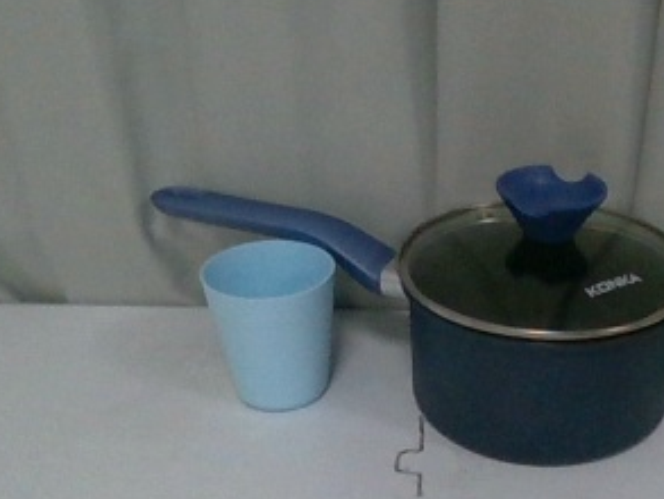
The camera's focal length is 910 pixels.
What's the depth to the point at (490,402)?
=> ~0.47 meters.
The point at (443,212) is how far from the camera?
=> ~0.59 meters.
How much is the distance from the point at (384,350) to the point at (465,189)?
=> ~0.12 meters.
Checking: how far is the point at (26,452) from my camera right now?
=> ~0.53 meters.
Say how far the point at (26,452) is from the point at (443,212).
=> ~0.29 meters.
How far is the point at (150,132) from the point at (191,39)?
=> ~0.07 meters.
